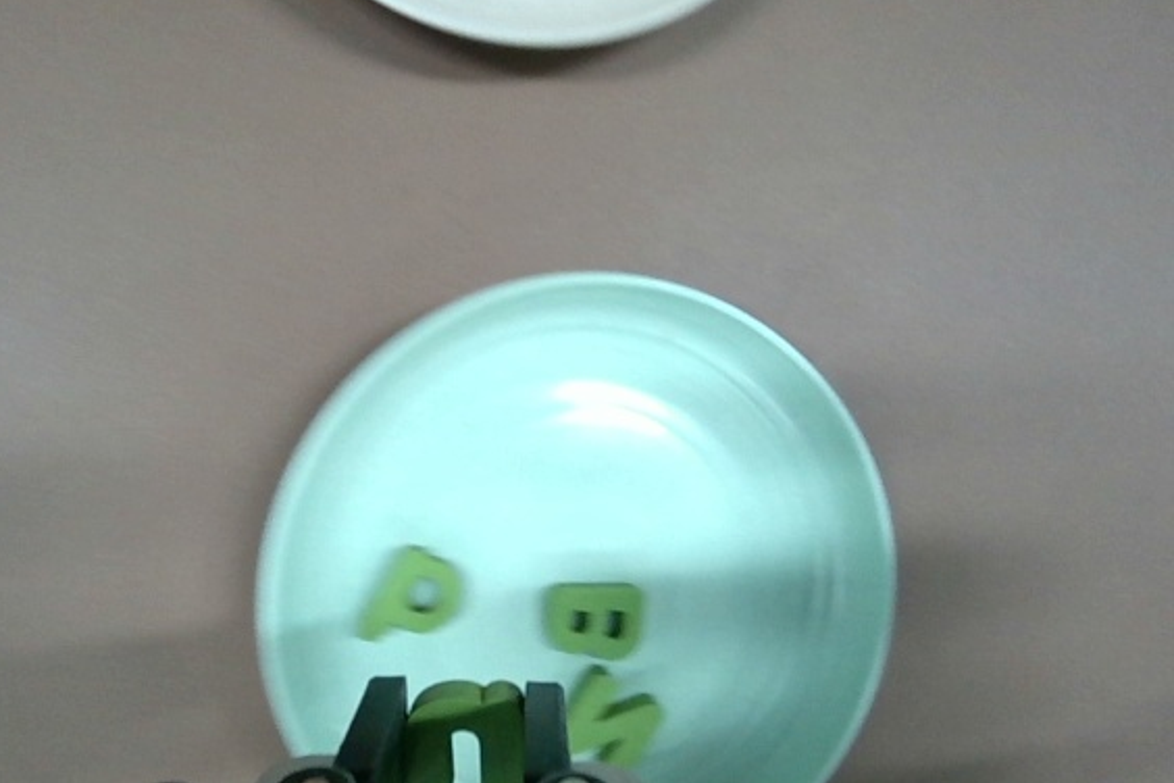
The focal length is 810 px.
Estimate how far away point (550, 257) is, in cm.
26.1
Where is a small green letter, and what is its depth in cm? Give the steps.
Position in the image: (594, 619)
Edges: (546, 621), (640, 621)
Span in the image = 640 - 546 = 94 px
Actual span ≈ 3.1 cm
Depth = focal length × actual span / span in the image = 810 × 3.1 / 94 = 26.7 cm
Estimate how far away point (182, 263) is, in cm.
24.3
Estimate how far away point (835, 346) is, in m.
0.279
